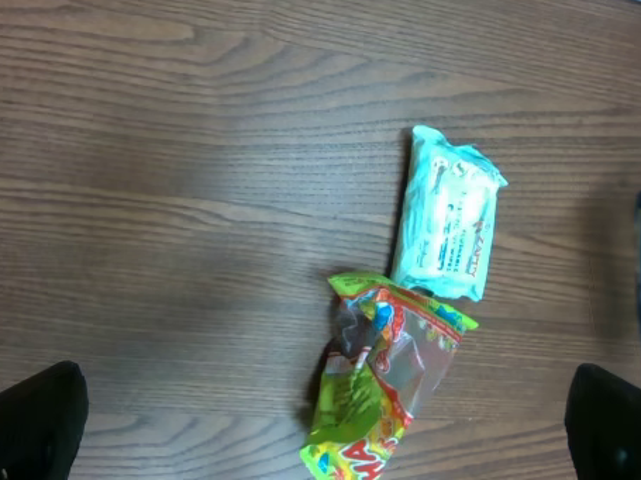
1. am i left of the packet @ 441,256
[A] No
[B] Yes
B
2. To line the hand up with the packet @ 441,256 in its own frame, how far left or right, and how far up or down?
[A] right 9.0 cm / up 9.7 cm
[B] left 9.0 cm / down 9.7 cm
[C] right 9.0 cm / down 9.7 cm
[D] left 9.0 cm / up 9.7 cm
C
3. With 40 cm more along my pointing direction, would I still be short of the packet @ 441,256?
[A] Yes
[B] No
B
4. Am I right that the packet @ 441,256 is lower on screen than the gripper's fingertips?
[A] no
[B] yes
A
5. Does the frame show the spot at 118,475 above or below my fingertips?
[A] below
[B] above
A
